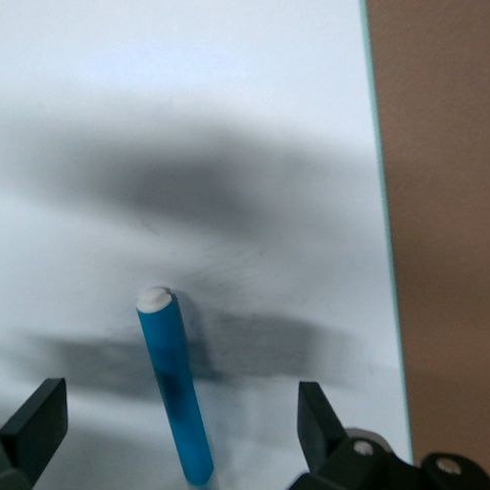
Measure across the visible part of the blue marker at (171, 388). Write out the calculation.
Actual size ~ 1.5 cm
Endpoints: (160, 391), (193, 383)
Size in the image = sqrt((193 - 160)**2 + (391 - 383)**2) = 34 px
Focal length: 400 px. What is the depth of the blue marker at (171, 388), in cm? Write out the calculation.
Distance = focal length * actual size / size in the image = 400 * 1.5 / 34 = 17.6 cm
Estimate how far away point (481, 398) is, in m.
0.19
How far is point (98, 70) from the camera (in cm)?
15.0
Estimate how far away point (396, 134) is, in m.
0.16
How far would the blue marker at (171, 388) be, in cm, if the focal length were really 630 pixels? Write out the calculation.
Distance = focal length * actual size / size in the image = 630 * 1.5 / 34 = 27.8 cm
